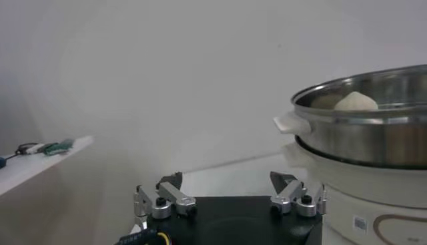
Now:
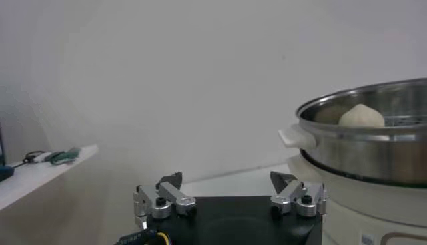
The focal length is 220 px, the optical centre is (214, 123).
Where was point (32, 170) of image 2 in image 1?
[24, 161]
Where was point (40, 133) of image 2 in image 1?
[32, 125]
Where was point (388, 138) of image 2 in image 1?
[382, 121]
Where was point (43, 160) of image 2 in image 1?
[36, 151]
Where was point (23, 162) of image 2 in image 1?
[16, 154]
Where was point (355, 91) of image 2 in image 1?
[351, 79]
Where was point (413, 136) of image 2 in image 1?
[406, 119]
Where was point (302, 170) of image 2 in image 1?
[298, 158]
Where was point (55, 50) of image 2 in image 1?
[45, 39]
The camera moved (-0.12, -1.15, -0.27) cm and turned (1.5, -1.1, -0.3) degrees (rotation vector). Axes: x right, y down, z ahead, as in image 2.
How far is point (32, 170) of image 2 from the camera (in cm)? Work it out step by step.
In image 1: (24, 161)
Lens distortion: small
Without the rotation = (24, 161) rotated by (-1.5, 1.1, 0.3) degrees = (30, 165)
Shift in y = 165 - 170 = -5 px, too small to triangulate
Estimated depth: about 47.9 cm
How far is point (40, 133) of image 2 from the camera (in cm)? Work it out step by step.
In image 1: (32, 125)
Lens distortion: small
Without the rotation = (32, 125) rotated by (-1.5, 1.1, 0.3) degrees = (39, 130)
Shift in y = 130 - 133 = -3 px, too small to triangulate
Estimated depth: about 67.6 cm
